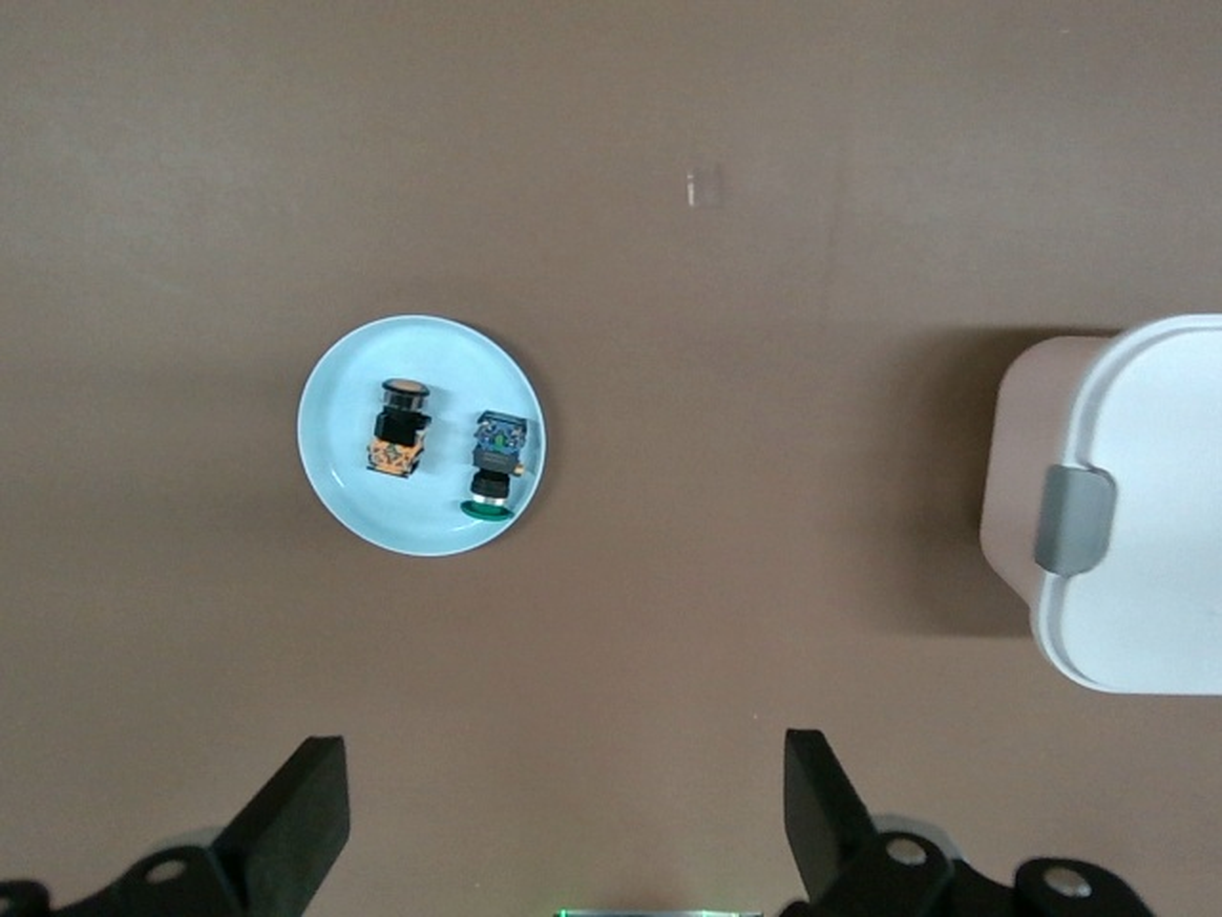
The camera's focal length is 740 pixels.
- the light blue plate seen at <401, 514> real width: 19 cm
